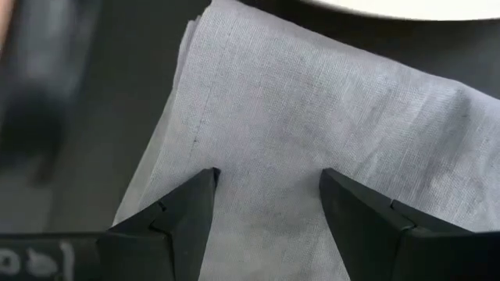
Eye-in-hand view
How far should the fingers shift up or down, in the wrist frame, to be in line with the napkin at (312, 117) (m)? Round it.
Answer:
up: 0.03
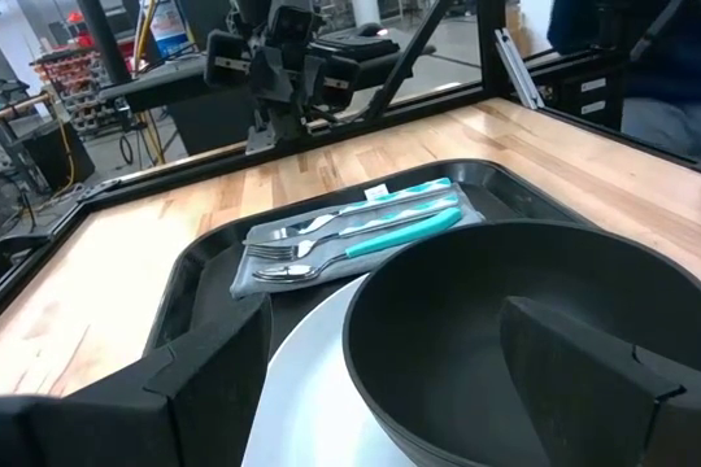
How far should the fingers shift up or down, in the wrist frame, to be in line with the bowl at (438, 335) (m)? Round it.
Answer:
down: 0.08
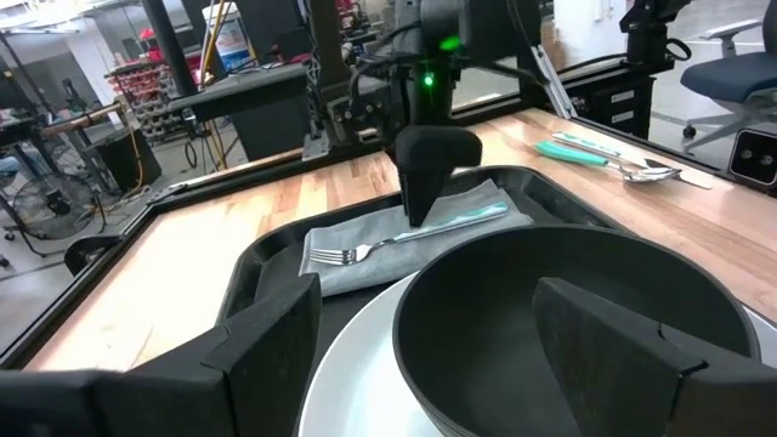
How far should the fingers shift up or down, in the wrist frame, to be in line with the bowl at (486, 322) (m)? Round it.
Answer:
down: 0.09
